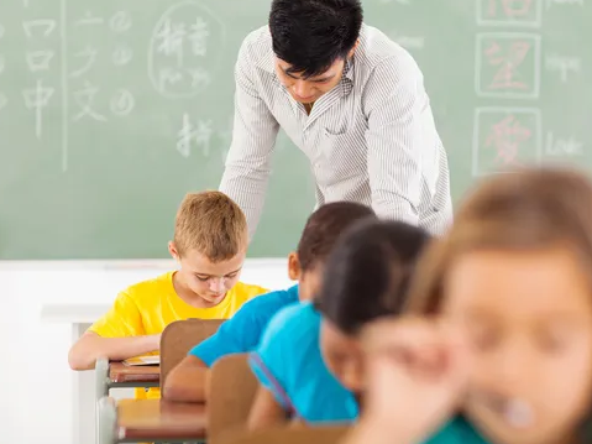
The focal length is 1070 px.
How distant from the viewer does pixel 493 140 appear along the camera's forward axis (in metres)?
4.43

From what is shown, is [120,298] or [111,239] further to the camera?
[111,239]

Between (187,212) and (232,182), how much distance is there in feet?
0.95

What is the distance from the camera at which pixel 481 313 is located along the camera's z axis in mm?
801

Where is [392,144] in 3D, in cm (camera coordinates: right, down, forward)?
(25, -20, 281)

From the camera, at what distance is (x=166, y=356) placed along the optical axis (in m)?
2.70

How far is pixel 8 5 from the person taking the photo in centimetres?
408

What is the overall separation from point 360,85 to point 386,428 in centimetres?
216

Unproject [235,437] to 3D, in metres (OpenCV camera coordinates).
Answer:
(-0.07, 0.24, 1.21)

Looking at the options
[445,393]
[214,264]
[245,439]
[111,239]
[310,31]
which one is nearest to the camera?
[445,393]

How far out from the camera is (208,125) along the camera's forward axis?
425 centimetres

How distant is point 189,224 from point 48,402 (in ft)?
4.98

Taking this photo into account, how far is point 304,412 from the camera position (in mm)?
1554

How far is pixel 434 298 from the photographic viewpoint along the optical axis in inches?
35.5

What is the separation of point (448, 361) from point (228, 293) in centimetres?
266

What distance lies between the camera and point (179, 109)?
4227mm

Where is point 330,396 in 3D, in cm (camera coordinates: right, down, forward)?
(5, 25, 156)

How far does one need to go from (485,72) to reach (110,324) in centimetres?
201

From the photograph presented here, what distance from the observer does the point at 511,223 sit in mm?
844

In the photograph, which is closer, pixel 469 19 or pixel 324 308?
pixel 324 308

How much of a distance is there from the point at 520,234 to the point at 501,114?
12.1ft

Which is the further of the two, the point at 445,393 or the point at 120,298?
the point at 120,298

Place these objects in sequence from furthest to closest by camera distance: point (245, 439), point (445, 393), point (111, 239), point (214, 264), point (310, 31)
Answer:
point (111, 239), point (214, 264), point (310, 31), point (245, 439), point (445, 393)
